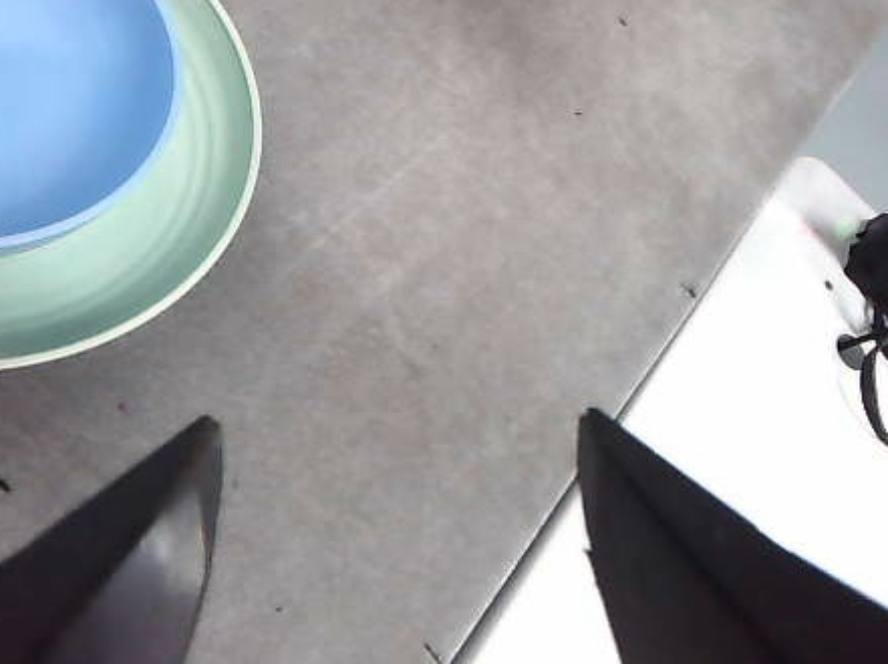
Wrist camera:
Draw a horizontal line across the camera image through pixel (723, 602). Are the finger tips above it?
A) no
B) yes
B

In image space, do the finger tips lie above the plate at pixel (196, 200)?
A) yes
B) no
B

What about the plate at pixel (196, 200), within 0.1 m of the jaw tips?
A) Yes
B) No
B

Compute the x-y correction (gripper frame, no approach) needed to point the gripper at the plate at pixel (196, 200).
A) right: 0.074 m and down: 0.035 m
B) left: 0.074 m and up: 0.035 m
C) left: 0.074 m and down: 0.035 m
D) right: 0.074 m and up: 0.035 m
C

